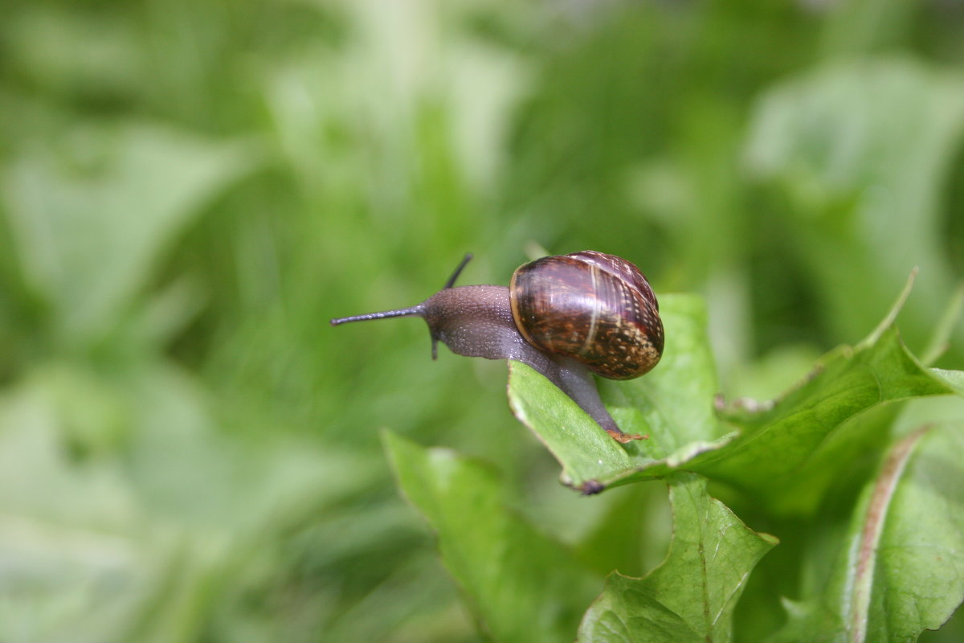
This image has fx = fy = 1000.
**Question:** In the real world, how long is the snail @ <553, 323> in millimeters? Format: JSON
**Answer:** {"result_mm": 36}

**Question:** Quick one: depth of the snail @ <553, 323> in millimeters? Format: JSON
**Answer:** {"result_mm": 110}

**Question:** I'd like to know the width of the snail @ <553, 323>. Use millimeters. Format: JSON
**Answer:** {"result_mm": 13}

